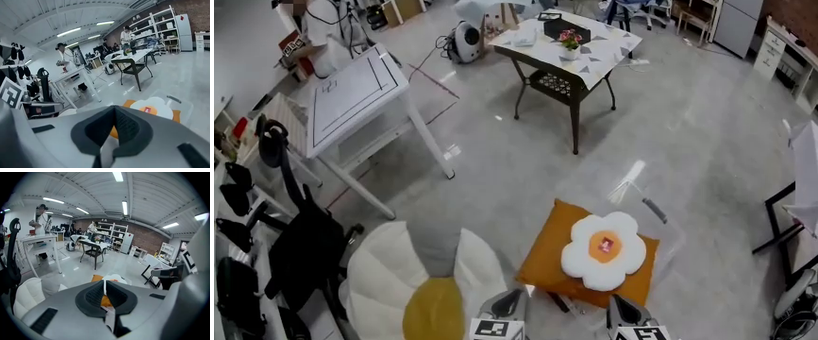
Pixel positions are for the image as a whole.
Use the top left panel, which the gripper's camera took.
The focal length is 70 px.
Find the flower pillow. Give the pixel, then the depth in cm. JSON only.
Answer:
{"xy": [151, 108], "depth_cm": 39.8}

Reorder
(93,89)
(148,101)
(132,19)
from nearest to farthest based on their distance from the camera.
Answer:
(148,101)
(93,89)
(132,19)

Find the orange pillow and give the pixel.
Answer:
(130,103)

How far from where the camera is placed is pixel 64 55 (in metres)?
1.623

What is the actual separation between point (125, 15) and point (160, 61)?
410.2 cm

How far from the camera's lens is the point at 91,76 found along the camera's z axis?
341.0 centimetres

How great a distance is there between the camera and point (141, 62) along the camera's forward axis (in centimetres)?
241.5

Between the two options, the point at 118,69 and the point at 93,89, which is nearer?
the point at 93,89

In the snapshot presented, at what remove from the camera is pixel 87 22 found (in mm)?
2998

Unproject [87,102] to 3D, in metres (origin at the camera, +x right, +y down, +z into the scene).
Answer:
(-0.413, 0.441, 1.645)

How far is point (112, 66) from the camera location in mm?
2513

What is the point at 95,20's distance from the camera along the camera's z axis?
3.041 meters

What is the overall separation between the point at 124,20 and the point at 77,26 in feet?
10.825

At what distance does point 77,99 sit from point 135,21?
479.9 cm

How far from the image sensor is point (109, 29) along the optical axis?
5074 millimetres

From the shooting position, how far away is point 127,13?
9.214ft

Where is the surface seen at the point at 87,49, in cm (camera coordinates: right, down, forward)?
(-161.4, -303.1, 559.4)

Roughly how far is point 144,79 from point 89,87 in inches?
69.04

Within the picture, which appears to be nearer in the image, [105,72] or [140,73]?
[140,73]
